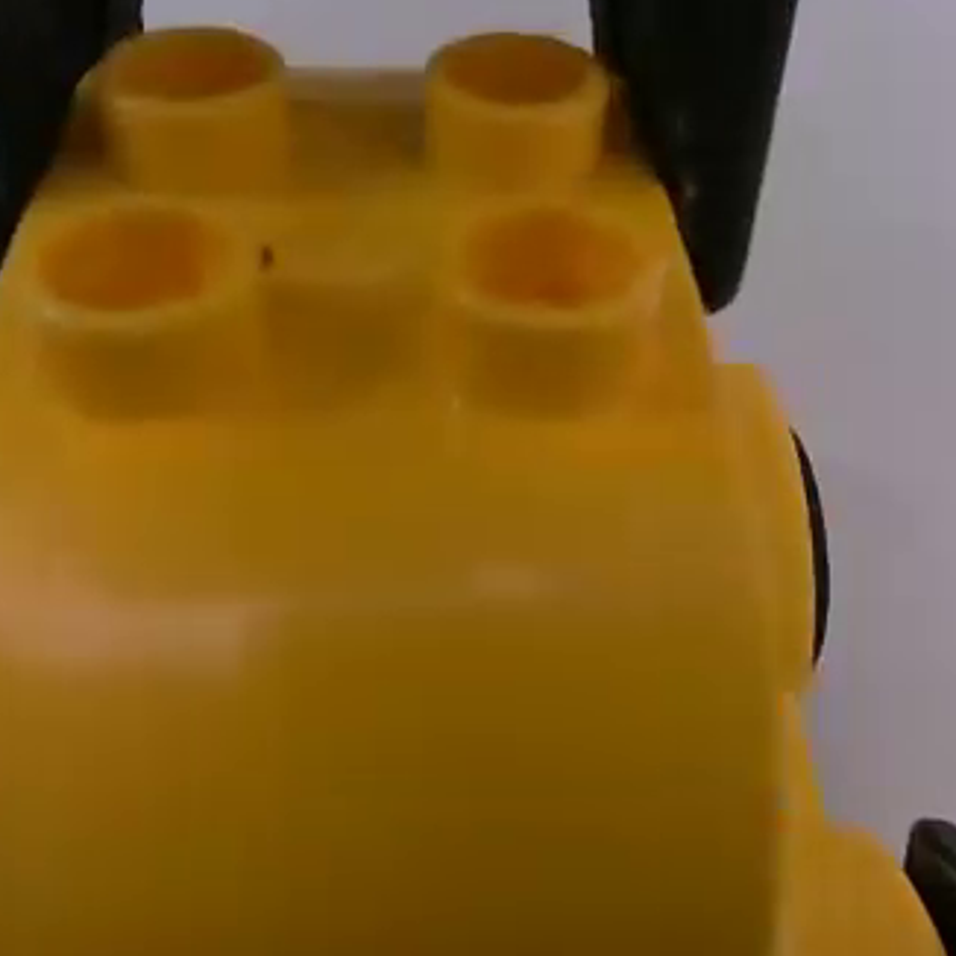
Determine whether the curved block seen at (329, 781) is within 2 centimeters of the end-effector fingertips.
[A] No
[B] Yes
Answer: [A] No
